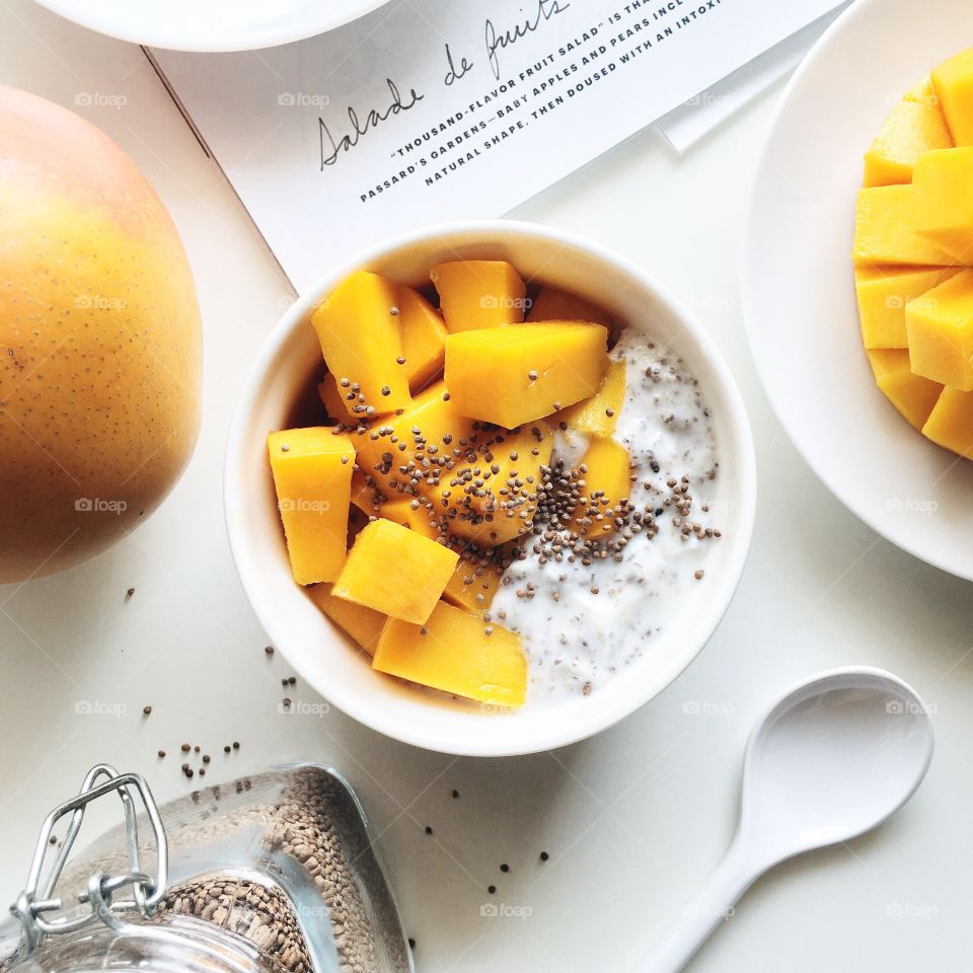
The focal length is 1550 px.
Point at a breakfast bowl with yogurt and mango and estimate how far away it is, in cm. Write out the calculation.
Location: (489, 489)
Opposite edges: (460, 225), (521, 752)
Apparent span = √((521 − 460)² + (752 − 225)²) = 531 px
Physical span ≈ 12.4 cm
Distance from the camera = focal length × physical span / apparent span = 1550 × 12.4 / 531 = 36.2 cm
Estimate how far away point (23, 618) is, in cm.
41.8
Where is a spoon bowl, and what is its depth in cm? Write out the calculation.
Location: (833, 762)
Opposite edges: (742, 839), (912, 691)
Apparent span = √((912 − 742)² + (839 − 691)²) = 225 px
Physical span ≈ 5.9 cm
Distance from the camera = focal length × physical span / apparent span = 1550 × 5.9 / 225 = 40.6 cm
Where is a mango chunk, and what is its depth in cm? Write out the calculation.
Location: (457, 468)
Opposite edges: (362, 440), (534, 491)
Apparent span = √((534 − 362)² + (491 − 440)²) = 179 px
Physical span ≈ 4.2 cm
Distance from the camera = focal length × physical span / apparent span = 1550 × 4.2 / 179 = 36.4 cm
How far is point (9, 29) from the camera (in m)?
0.41
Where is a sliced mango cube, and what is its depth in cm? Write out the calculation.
Location: (525, 370)
Opposite edges: (446, 382), (606, 356)
Apparent span = √((606 − 446)² + (382 − 356)²) = 162 px
Physical span ≈ 3.7 cm
Distance from the camera = focal length × physical span / apparent span = 1550 × 3.7 / 162 = 35.4 cm
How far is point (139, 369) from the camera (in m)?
0.34
